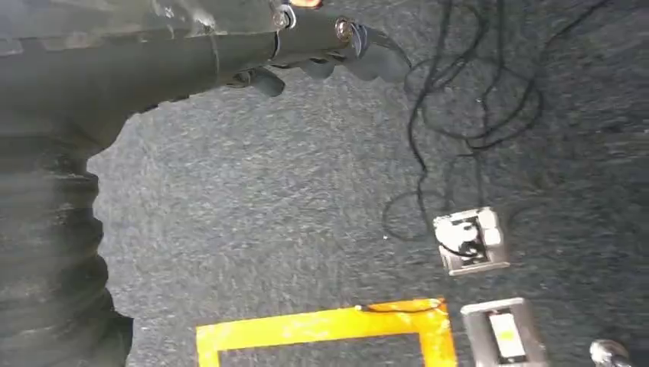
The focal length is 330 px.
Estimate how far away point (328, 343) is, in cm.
67.2
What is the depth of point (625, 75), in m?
0.570
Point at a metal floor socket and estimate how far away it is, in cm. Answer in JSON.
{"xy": [507, 345], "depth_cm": 55.5}
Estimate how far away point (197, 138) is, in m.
0.908
